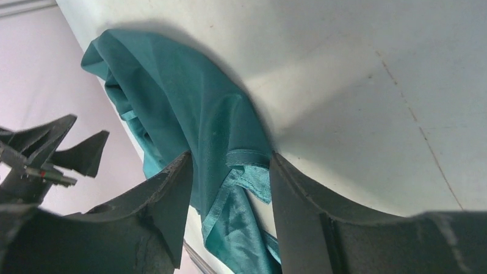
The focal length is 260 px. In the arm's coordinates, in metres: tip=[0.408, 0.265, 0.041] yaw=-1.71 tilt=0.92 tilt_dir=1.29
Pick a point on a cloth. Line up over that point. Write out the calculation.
Cloth: at (185, 109)
Where the gripper would land: (230, 157)
Offset right in the picture ~ -0.064 m
Offset up in the picture ~ -0.011 m, after correcting for the viewing angle (in raw pixels, the point is above the landing spot)
Picture right, in the arm's axes = (cos(yaw), sin(yaw)) = (cos(-1.71), sin(-1.71)) = (-0.139, -0.990)
Picture up, in the arm's axes = (-sin(yaw), cos(yaw)) = (0.990, -0.139)
Move = offset right * picture right + offset up * picture up = -0.064 * (-0.139, -0.990) + (-0.011) * (0.990, -0.139) = (-0.002, 0.065) m
Target = tip + move = (0.408, 0.265) + (-0.002, 0.065) = (0.406, 0.330) m
Length of the move = sqrt((-0.002)**2 + 0.065**2) = 0.065 m
Lined up to begin with (within 0.02 m)? 0.065 >= 0.02, so no
